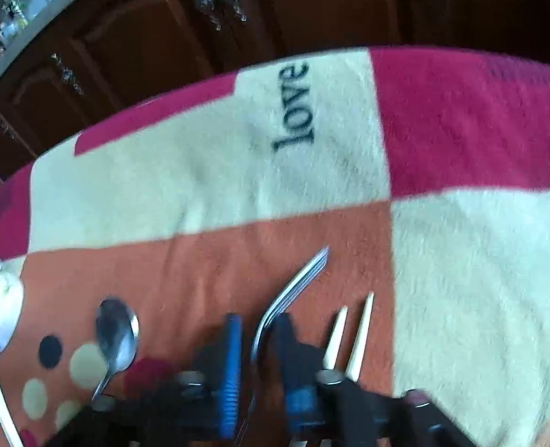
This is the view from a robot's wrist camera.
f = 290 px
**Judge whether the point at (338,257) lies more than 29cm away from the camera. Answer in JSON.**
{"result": false}

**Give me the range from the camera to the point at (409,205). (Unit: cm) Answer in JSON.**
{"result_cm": 13}

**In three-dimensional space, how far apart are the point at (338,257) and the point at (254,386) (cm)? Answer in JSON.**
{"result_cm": 7}

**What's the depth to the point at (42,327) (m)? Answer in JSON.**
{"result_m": 0.16}

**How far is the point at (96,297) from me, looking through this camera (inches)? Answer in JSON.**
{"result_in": 6}

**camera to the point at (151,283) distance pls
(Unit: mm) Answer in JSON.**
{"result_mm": 156}

